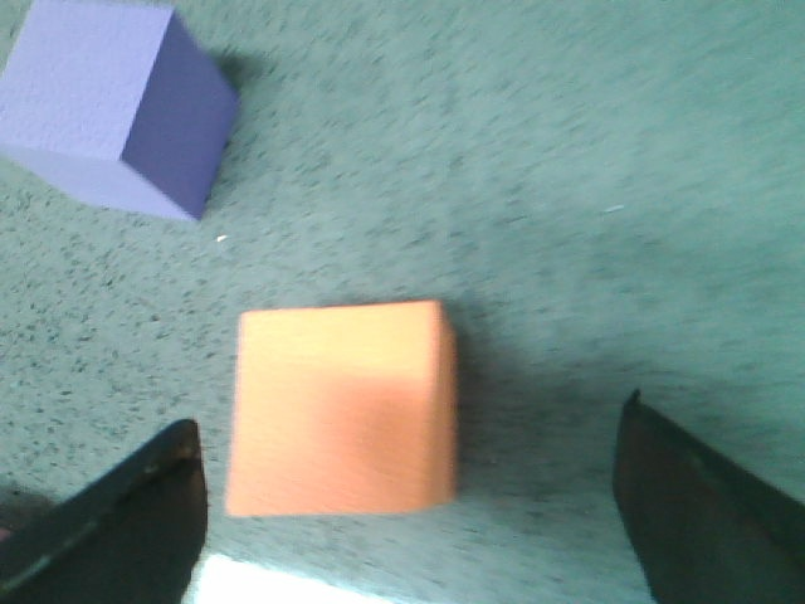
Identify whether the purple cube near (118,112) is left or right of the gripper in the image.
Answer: left
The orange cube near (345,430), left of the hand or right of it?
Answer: left
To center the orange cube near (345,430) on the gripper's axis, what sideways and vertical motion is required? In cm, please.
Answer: 1.9 centimetres to the left, then 3.0 centimetres down
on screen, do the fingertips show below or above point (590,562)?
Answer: above
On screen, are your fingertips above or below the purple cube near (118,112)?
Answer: below
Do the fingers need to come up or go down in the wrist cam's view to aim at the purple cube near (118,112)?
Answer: up
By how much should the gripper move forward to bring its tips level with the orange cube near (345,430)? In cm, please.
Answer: 5.4 centimetres
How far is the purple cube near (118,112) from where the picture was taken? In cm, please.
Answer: 21.8 centimetres
